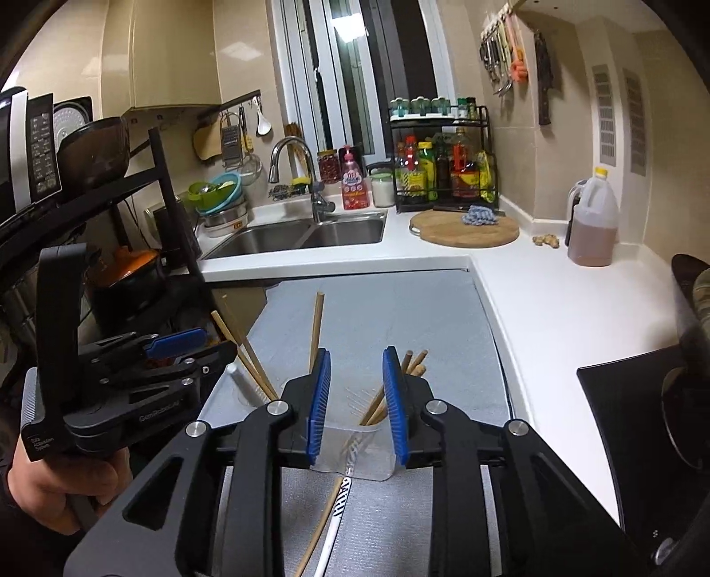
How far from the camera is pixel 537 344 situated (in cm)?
34.3

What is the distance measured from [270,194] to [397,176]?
51.4cm

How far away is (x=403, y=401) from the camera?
0.08 metres

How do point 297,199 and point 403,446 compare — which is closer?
point 403,446

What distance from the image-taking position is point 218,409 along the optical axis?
0.39m

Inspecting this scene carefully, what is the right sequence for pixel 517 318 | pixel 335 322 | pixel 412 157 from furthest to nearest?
pixel 412 157 > pixel 335 322 > pixel 517 318

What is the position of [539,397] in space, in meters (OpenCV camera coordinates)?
(0.235, 0.135, 0.267)

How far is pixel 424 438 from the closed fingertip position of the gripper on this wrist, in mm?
64

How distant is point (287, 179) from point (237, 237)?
0.35 m

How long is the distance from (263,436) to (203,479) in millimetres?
22

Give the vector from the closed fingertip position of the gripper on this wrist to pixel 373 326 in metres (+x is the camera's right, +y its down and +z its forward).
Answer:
(0.036, 0.034, 0.397)

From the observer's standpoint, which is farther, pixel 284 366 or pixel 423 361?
pixel 284 366

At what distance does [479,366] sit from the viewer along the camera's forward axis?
1.278 feet

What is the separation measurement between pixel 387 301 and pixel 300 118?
1.06 m

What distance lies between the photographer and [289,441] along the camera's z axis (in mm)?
66

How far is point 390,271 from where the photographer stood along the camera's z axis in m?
0.68

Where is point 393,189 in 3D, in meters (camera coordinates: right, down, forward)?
(0.159, -0.412, 1.051)

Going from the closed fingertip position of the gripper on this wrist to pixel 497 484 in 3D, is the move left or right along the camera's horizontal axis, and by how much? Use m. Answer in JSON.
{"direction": "right", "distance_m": 0.040}

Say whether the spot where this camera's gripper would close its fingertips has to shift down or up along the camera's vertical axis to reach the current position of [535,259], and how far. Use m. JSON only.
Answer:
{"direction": "up", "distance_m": 0.113}

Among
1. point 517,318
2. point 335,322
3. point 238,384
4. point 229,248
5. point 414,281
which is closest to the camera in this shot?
point 238,384

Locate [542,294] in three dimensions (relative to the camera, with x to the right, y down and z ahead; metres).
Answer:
(0.369, 0.008, 0.442)

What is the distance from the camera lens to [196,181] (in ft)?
3.78

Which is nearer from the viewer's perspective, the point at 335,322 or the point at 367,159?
the point at 335,322

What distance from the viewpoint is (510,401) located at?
321 millimetres

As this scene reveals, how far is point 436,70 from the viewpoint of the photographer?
2.823 ft

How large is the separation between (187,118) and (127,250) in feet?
2.80

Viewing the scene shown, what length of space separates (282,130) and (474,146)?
82.3 cm
